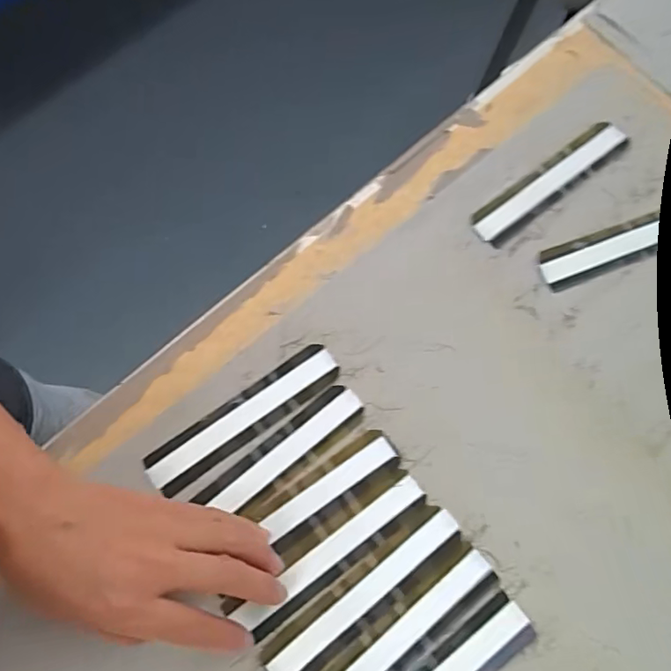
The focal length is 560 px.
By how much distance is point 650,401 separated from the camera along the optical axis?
14.57 inches

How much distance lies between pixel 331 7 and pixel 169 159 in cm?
68.9

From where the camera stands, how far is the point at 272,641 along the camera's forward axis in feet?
1.098

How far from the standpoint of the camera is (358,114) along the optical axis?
6.124ft

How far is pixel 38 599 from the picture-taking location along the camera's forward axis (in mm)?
278

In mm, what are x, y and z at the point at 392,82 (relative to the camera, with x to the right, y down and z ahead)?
(184, -821, 1805)

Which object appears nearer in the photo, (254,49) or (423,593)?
(423,593)

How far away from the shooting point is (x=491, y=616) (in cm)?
34.0

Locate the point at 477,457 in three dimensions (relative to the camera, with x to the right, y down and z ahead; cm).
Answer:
(9.4, 8.1, 36.8)

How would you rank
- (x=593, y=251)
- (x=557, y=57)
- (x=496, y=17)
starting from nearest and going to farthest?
1. (x=593, y=251)
2. (x=557, y=57)
3. (x=496, y=17)

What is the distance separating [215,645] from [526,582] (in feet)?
0.617

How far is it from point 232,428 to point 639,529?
10.51 inches

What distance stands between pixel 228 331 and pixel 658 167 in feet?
1.123

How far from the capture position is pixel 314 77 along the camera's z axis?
5.849 ft

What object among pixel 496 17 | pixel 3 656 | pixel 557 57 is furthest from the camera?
pixel 496 17

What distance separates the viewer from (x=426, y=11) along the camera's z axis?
5.536ft

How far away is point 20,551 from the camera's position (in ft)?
0.917

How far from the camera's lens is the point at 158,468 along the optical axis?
0.364 m

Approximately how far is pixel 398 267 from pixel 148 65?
1.577 metres

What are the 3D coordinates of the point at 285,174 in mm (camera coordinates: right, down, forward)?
(-169, -546, 1889)

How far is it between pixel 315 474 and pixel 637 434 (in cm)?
21.3

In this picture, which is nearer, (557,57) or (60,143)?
(557,57)

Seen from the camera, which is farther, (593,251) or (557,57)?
(557,57)
